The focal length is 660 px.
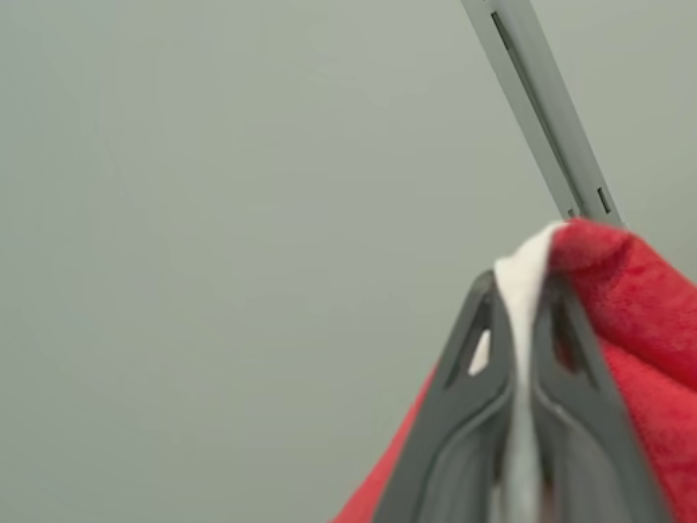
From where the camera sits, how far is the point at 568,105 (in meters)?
0.771

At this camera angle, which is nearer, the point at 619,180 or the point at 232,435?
the point at 232,435

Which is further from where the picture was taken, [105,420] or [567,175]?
[567,175]

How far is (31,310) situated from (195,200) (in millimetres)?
155

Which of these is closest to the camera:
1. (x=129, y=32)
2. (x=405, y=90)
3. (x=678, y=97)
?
(x=129, y=32)

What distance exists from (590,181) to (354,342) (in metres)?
0.363

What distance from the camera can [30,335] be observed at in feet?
1.906

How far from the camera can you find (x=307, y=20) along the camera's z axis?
0.641 meters

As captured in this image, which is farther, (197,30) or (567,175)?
(567,175)

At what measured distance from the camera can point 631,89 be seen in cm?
80.0

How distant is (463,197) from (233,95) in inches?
10.18

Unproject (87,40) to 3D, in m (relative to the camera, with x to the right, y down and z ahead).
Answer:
(-0.198, -0.173, 0.577)

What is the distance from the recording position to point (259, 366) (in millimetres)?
660

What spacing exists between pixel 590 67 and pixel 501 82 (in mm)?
139

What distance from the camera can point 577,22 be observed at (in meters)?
0.767

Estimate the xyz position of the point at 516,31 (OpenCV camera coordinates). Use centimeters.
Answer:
(19.4, -26.7, 74.6)

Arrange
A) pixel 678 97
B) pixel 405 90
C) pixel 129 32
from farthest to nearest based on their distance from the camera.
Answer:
pixel 678 97
pixel 405 90
pixel 129 32

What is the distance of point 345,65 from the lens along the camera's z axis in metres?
0.660

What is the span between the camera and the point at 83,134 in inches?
22.93

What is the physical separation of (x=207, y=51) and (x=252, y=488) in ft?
1.342

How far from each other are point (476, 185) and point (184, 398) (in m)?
0.373

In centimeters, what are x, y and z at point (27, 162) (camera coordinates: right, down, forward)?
(-24.1, -7.5, 57.0)

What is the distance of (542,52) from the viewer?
0.757 meters
